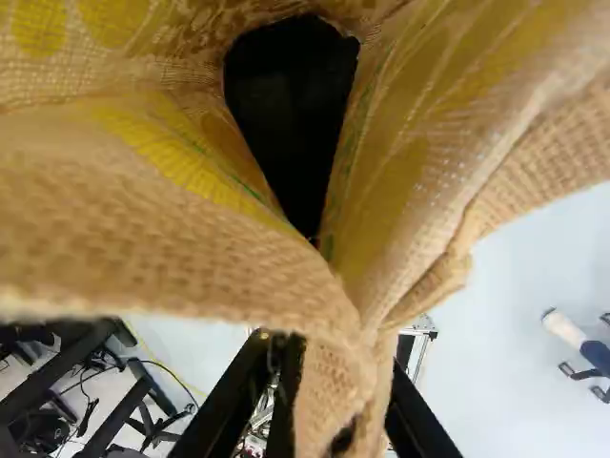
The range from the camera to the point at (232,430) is 9 cm.
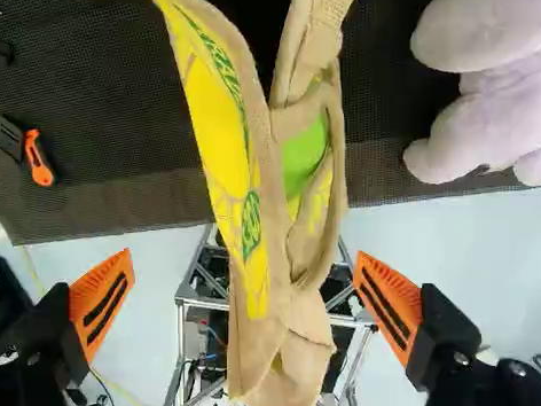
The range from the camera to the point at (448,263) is 131 cm.
